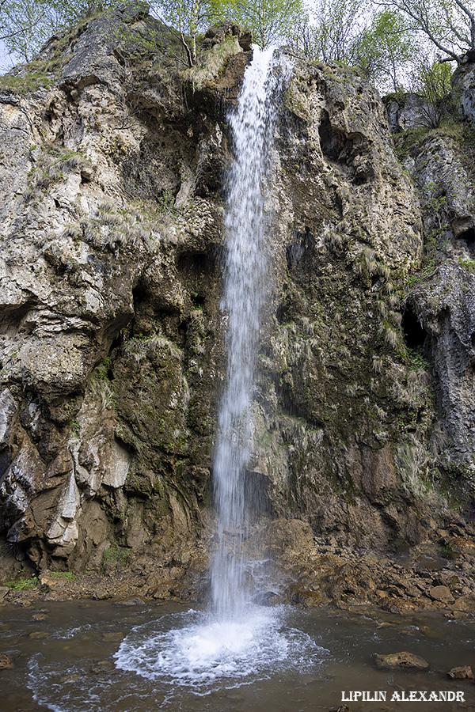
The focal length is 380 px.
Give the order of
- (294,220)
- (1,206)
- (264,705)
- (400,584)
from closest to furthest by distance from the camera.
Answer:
1. (264,705)
2. (400,584)
3. (1,206)
4. (294,220)

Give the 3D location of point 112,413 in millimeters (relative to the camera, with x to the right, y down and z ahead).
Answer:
(-2994, 1369, 9031)

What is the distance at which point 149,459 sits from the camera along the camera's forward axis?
9.05 metres

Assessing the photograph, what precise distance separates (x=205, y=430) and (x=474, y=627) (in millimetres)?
6318

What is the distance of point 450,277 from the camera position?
9.92 meters

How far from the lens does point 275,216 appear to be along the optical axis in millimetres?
10938

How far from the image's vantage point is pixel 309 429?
9875 millimetres

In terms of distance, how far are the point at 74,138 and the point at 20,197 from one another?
2.73 m

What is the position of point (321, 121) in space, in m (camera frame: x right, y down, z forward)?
(2.64, -7.34, 11.84)

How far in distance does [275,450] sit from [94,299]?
569 centimetres

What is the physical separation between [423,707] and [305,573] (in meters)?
3.84

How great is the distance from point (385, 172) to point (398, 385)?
22.3ft

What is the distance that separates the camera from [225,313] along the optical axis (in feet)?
34.3

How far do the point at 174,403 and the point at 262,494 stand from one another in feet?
10.4

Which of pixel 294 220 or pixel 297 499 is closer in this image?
pixel 297 499

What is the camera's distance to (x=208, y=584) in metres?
7.41

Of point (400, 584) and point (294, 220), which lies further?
point (294, 220)

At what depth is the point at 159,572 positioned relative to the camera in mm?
7891

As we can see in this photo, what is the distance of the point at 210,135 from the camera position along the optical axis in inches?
429

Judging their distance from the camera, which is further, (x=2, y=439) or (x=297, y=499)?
(x=297, y=499)

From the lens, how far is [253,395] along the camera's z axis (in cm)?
1009

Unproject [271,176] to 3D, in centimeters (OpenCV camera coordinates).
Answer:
(99, -530, 1113)

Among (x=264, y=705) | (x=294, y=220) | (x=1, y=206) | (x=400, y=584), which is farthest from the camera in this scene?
(x=294, y=220)
